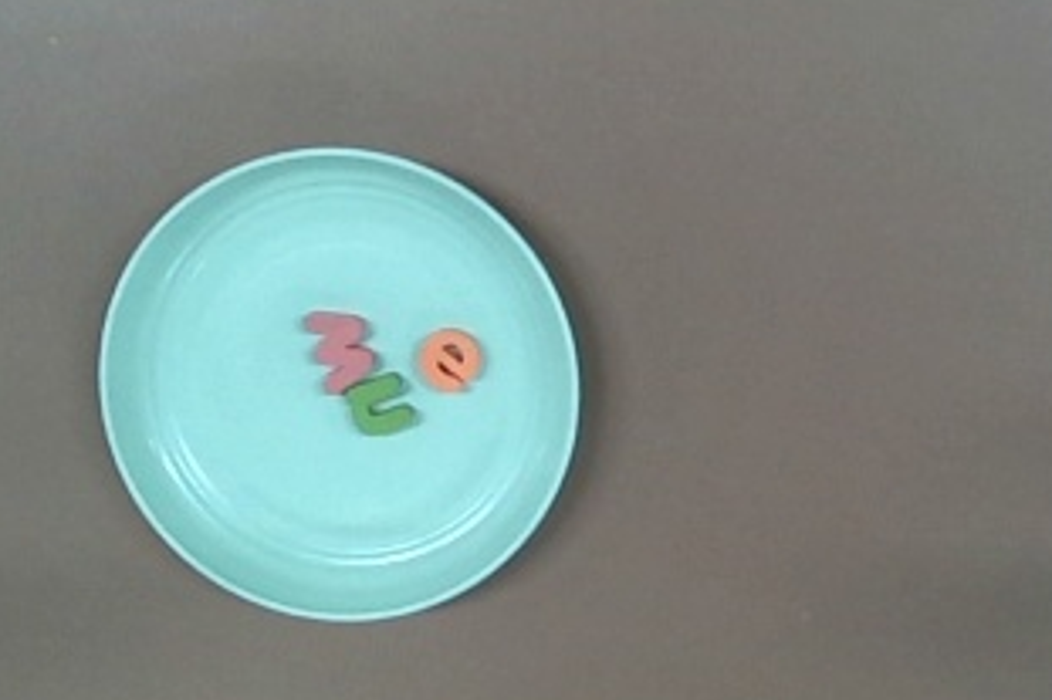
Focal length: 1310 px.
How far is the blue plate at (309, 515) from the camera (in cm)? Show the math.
Actual span ≈ 19.9 cm
Edges: (99, 383), (576, 383)
Span in the image = 576 − 99 = 477 px
Distance = focal length × actual span / span in the image = 1310 × 19.9 / 477 = 54.7 cm
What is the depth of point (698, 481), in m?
0.561
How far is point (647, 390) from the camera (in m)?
0.556
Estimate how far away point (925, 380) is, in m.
0.549
